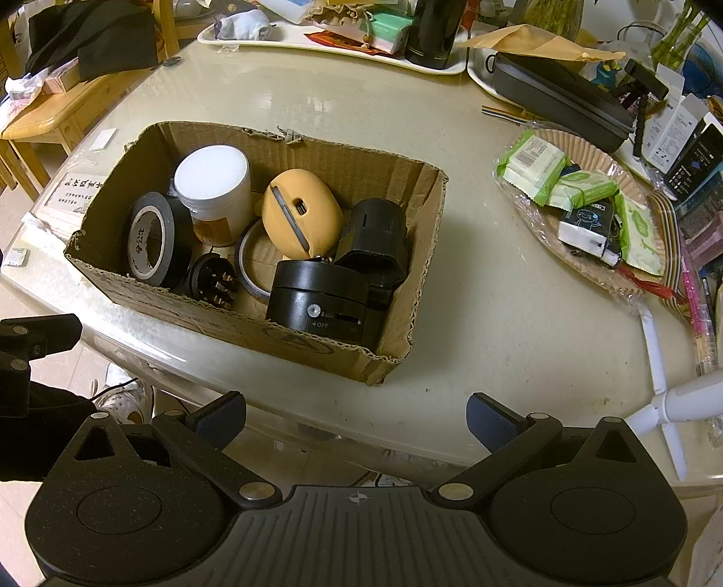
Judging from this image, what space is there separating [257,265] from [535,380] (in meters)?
0.233

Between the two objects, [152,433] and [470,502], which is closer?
[470,502]

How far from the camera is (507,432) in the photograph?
97mm

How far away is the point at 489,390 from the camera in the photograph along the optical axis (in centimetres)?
23.3

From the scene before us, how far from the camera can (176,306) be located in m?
0.170

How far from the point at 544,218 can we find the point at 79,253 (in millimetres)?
379

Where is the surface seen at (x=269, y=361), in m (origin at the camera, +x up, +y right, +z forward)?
(-0.033, -0.061, 0.224)

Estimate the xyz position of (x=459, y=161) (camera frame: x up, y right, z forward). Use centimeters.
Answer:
(15.7, 10.4, 31.4)

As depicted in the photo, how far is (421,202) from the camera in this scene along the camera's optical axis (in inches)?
9.16

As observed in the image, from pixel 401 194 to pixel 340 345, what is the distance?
13.5 cm

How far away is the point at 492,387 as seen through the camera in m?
0.234

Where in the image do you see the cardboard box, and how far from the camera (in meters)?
(398,357), 0.158 meters

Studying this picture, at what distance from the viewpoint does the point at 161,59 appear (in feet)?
1.740

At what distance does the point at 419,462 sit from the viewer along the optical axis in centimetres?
21.2

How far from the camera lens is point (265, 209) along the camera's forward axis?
222 millimetres

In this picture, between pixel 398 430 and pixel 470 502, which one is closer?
pixel 470 502

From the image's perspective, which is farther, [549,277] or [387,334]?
[549,277]

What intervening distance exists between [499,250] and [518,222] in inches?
1.83
